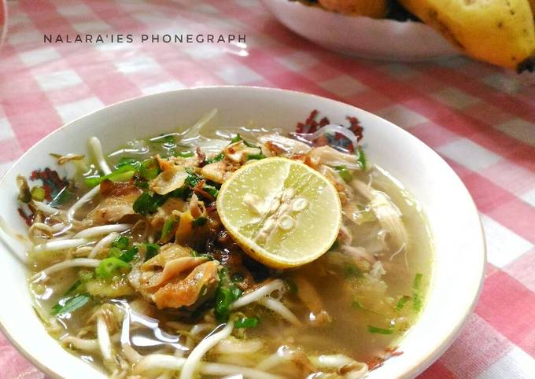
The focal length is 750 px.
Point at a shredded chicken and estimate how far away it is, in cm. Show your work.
Pixel: (175, 277)
Endpoints: (129, 280), (216, 275)
Size in the image = sqrt((216 - 129)^2 + (280 - 275)^2) = 87 px
Real size: about 2.8 cm
Distance from the camera = focal length * real size / size in the image = 750 * 2.8 / 87 = 24.1 cm
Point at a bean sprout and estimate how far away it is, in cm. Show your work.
Pixel: (66, 266)
Endpoints: (30, 277), (99, 260)
Size in the image = sqrt((99 - 30)^2 + (277 - 260)^2) = 71 px
Real size: about 2.5 cm
Distance from the camera = focal length * real size / size in the image = 750 * 2.5 / 71 = 26.4 cm
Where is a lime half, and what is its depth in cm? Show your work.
Pixel: (280, 212)
Endpoints: (220, 190), (337, 233)
Size in the image = sqrt((337 - 220)^2 + (233 - 190)^2) = 125 px
Real size: about 4.3 cm
Distance from the camera = focal length * real size / size in the image = 750 * 4.3 / 125 = 25.8 cm
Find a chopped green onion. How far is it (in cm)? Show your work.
Pixel: (225, 296)
Endpoints: (222, 321), (226, 270)
Size in the image = sqrt((226 - 222)^2 + (321 - 270)^2) = 51 px
Real size: about 1.7 cm
Distance from the camera = focal length * real size / size in the image = 750 * 1.7 / 51 = 25.0 cm
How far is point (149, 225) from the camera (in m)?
0.272
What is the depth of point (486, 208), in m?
0.320
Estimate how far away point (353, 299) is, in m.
0.261
